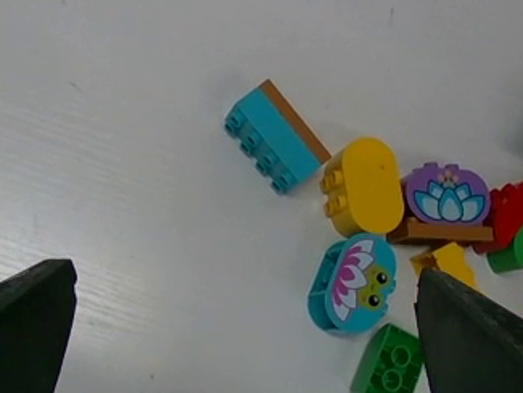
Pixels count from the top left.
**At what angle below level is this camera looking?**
70°

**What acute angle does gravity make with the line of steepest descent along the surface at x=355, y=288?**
89°

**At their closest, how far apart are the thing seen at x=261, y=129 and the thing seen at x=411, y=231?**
64 mm

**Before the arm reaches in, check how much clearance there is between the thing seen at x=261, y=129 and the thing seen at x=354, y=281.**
42 mm

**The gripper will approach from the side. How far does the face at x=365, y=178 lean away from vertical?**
89°

